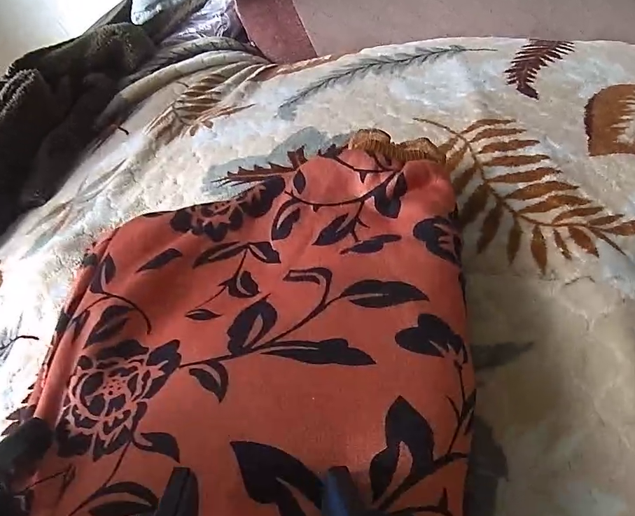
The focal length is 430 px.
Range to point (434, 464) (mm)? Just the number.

118

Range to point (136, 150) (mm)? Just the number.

457

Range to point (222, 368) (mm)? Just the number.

155

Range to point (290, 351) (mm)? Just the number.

155

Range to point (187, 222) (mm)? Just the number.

247

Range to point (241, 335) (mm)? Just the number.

169

